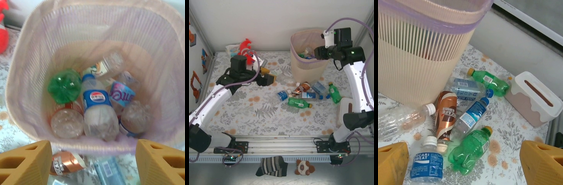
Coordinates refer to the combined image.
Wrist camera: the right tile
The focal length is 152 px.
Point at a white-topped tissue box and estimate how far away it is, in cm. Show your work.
Position in the image: (534, 98)
Opposite edges: (512, 78), (553, 119)
Size in the image = √((553 - 512)² + (119 - 78)²) = 58 px
Real size ≈ 19.0 cm
Distance = focal length · real size / size in the image = 152 · 19.0 / 58 = 49.8 cm
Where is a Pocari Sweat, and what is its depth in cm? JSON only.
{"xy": [426, 165], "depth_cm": 29.5}
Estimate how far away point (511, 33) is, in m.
0.751
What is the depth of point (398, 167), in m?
0.082
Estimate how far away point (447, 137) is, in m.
0.377
